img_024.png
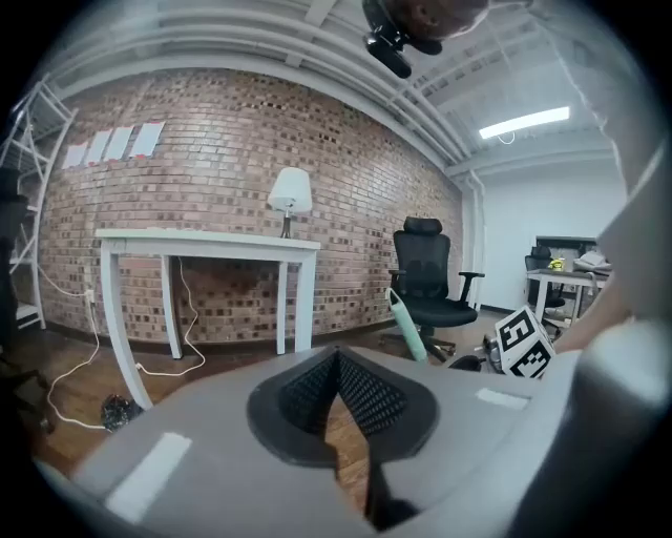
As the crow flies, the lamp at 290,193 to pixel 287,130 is 34.5 inches.
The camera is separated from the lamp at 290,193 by 24.9 inches.
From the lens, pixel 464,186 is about 100.2 inches away.
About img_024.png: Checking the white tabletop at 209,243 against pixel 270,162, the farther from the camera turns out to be pixel 270,162.
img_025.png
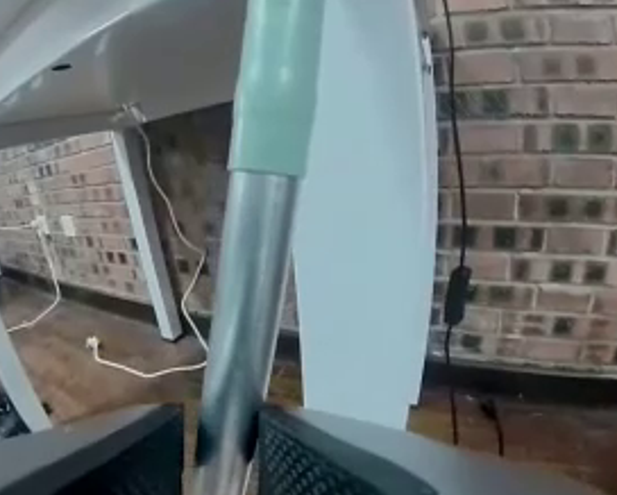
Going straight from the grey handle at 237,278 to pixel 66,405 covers 38.8 inches.
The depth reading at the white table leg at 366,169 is 4.6 inches.
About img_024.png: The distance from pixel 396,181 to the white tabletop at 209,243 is 72.8 inches.
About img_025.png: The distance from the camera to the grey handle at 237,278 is 3.7 inches.
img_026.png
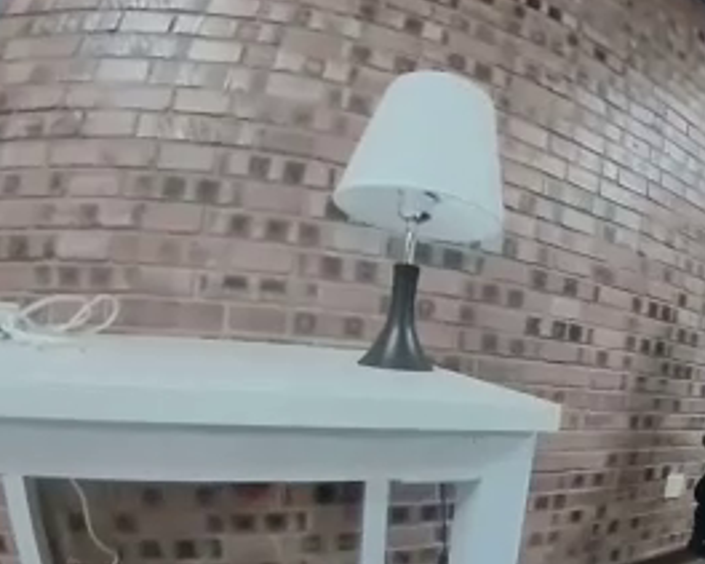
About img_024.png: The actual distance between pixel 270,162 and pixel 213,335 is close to 50.3 inches.
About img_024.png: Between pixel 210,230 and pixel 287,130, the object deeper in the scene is pixel 287,130.
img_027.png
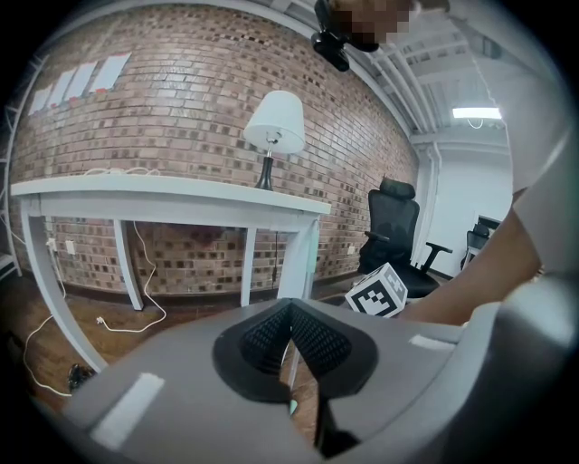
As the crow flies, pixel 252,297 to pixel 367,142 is 71.9 inches.
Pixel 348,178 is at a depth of 45.5 inches.
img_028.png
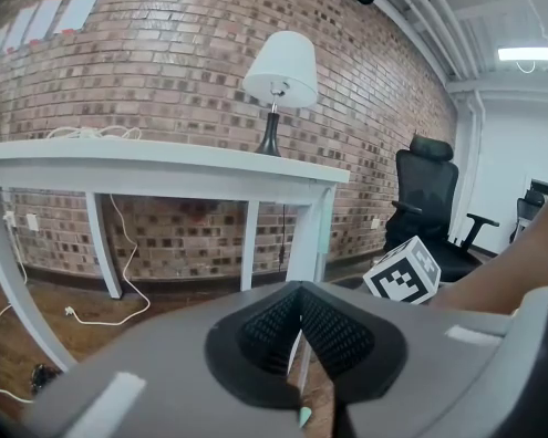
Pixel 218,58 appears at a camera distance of 22.0 inches.
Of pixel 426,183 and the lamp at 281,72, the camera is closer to the lamp at 281,72.
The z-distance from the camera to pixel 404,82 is 36.7 inches.
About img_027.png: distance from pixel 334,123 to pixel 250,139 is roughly 36.1 inches
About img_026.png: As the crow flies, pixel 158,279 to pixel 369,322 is 17.0 inches.
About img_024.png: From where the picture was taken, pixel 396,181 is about 63.3 inches away.
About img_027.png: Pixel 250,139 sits 16.8 inches from the camera.
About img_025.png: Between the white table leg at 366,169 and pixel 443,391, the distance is 32.1 inches.
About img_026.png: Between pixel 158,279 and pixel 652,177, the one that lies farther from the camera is pixel 652,177.
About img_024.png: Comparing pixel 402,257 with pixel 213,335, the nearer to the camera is pixel 213,335.
